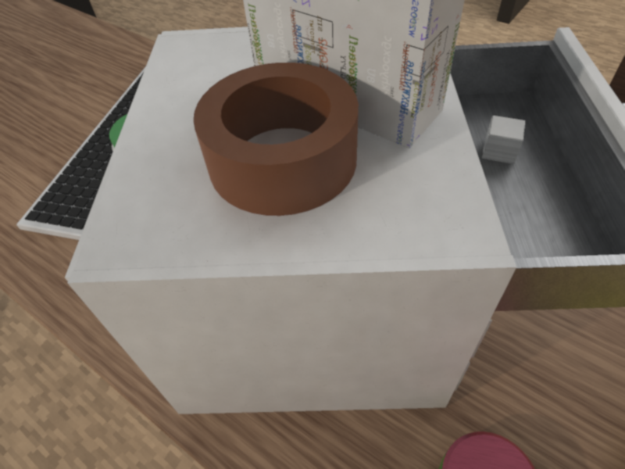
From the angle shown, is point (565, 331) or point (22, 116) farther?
point (22, 116)

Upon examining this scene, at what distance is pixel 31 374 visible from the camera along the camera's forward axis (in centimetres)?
126.0

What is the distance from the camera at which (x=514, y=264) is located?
28.9cm

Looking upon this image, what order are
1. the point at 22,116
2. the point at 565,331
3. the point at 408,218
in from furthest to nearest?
the point at 22,116, the point at 565,331, the point at 408,218

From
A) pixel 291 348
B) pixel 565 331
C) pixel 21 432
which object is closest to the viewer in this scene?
pixel 291 348

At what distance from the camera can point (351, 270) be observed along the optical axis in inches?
11.54

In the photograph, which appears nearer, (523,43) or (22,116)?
(523,43)

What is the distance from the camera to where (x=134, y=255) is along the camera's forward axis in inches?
12.22

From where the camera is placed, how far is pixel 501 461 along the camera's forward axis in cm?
42.3

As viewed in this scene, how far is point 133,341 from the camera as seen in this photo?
14.36 inches

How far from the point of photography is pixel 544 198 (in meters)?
0.428

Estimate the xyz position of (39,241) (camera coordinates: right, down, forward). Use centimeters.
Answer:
(-38.5, 1.0, 66.0)

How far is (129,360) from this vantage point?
0.541 meters

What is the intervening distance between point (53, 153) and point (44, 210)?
0.499 feet

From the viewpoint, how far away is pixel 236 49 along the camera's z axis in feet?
1.525

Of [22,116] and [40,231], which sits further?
[22,116]

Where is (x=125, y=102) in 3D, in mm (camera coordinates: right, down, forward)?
(-332, -235, 831)

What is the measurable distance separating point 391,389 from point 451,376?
5.9 cm

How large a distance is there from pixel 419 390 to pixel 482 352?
0.117m

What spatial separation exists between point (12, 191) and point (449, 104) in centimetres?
67.3

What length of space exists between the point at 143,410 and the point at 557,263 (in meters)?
0.430

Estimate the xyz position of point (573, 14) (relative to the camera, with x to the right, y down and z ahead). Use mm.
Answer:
(1268, -1070, 2279)

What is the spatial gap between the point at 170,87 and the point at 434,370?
0.349 metres
